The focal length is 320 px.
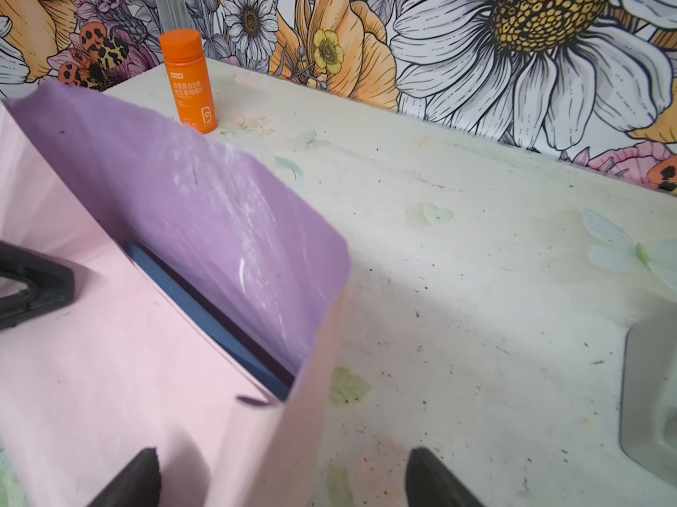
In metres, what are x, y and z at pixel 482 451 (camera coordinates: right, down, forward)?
(0.095, 0.126, 0.227)

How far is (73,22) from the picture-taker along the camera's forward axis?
51.5cm

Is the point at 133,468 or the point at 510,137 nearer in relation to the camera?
the point at 133,468

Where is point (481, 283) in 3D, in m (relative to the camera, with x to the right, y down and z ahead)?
(0.128, 0.028, 0.325)

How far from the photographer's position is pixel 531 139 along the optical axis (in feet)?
1.664

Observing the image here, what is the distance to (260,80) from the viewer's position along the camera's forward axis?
1.917 ft

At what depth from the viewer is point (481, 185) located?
42.4 centimetres

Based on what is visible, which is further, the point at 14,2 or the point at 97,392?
the point at 14,2

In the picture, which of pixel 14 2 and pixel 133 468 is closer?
pixel 133 468

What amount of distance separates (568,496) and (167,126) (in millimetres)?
292

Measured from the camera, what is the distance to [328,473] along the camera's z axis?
20.4 cm

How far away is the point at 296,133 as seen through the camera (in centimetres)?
47.4

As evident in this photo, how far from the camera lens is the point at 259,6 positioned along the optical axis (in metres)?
0.584

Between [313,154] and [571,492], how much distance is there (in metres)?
0.390

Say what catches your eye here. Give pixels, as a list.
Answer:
- gift box (202,321)

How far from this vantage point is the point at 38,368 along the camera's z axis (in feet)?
0.339

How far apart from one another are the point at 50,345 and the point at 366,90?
0.569m

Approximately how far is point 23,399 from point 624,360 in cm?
38.4
